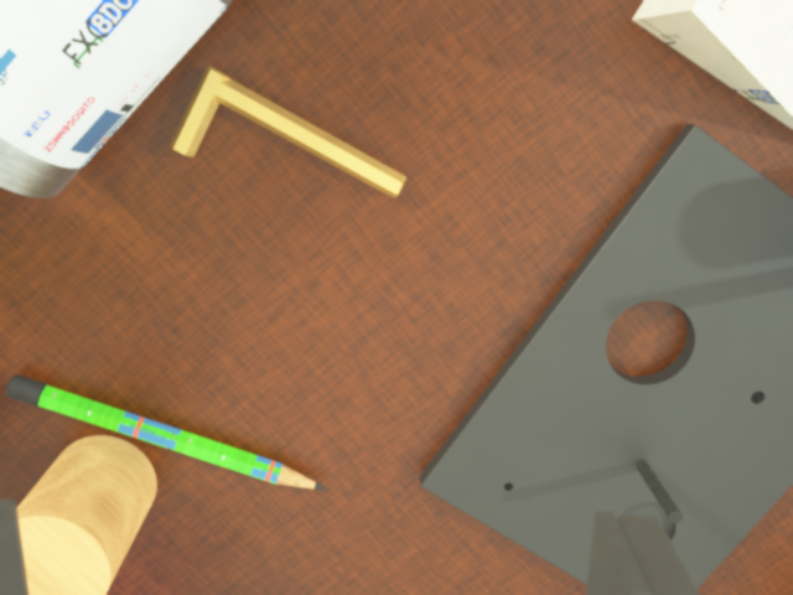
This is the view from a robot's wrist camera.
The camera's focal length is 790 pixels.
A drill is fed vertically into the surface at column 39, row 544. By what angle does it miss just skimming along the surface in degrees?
90 deg
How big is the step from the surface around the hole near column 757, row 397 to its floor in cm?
0.4 cm
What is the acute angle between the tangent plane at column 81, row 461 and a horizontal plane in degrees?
90 deg
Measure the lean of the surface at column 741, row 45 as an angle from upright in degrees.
59 deg
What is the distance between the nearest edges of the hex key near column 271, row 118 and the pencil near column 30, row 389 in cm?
11.3 cm
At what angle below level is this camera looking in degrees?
73 deg
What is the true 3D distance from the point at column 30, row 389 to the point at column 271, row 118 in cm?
15.2 cm
